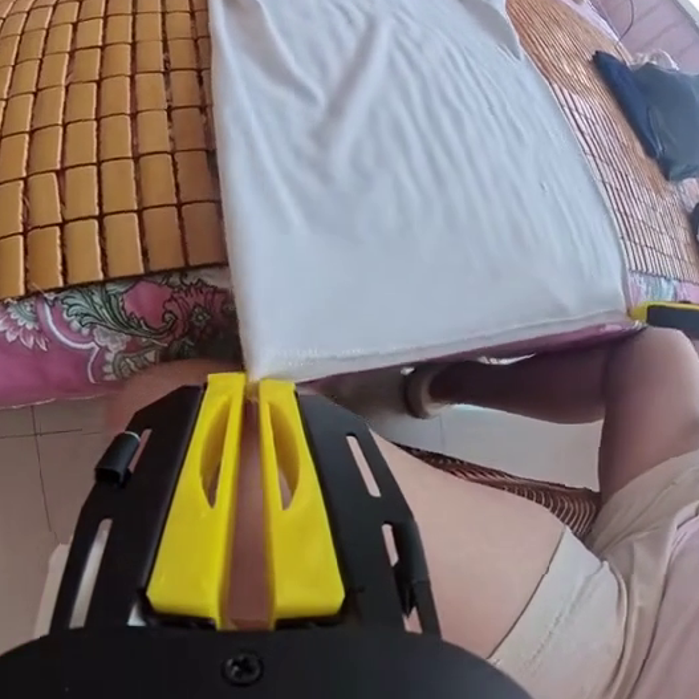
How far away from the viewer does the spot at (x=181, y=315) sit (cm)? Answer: 23.5 cm
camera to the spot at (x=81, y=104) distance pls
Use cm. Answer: 20.7 cm
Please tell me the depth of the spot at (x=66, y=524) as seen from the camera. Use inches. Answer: 24.2 in
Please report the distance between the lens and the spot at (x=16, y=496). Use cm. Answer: 57.3 cm
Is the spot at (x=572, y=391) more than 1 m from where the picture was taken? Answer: no
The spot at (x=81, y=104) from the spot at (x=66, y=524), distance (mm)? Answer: 837 mm
